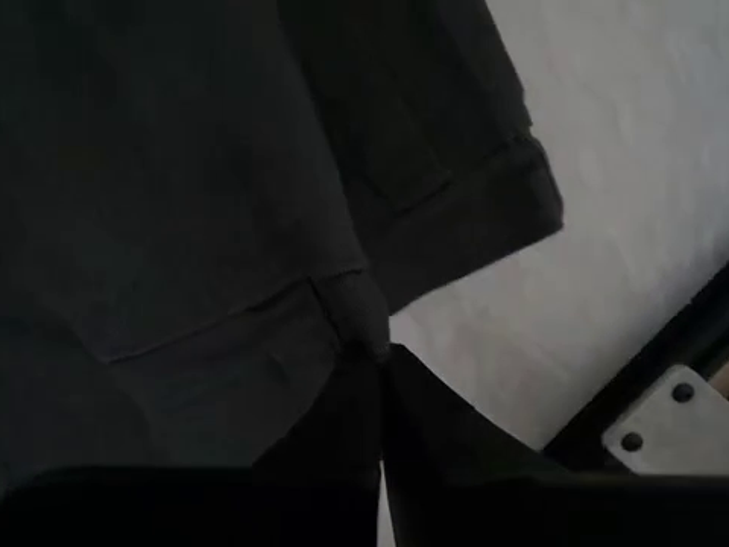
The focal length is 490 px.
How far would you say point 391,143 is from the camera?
0.586 feet

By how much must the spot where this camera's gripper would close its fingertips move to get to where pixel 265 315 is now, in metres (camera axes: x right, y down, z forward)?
(-0.040, -0.003, 0.076)

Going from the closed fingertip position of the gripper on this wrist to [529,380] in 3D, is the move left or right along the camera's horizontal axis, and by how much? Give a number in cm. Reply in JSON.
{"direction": "right", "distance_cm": 7.8}

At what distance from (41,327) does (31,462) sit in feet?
0.23

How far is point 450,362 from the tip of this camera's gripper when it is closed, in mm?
138

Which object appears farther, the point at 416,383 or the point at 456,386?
the point at 456,386

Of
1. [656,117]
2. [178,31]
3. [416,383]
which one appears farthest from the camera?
[656,117]

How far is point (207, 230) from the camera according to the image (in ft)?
0.59

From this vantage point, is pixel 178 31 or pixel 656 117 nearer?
pixel 178 31

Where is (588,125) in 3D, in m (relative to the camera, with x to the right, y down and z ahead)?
(0.098, -0.065, 0.224)

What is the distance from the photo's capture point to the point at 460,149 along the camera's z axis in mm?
179

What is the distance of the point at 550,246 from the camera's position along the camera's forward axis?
9.23 inches

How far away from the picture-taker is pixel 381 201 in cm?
18.3

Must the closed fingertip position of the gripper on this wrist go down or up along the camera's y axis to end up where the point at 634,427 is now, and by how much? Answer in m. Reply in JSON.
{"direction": "down", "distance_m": 0.051}

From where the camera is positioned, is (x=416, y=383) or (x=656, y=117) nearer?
(x=416, y=383)

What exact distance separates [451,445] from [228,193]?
0.14 m

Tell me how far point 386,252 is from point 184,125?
8.8 cm

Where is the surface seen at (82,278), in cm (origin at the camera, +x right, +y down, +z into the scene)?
(-11.3, 0.2, 18.8)

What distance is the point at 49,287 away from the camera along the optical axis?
0.622 ft

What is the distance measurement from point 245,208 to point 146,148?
4.3 cm

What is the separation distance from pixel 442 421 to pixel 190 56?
0.15m

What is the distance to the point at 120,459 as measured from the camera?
21.2 cm

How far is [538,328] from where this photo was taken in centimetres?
24.2

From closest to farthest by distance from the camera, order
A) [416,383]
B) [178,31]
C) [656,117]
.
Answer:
[416,383] < [178,31] < [656,117]

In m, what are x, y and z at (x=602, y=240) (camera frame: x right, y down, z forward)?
(0.110, -0.015, 0.237)

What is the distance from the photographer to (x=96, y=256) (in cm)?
18.6

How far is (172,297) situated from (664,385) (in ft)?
0.71
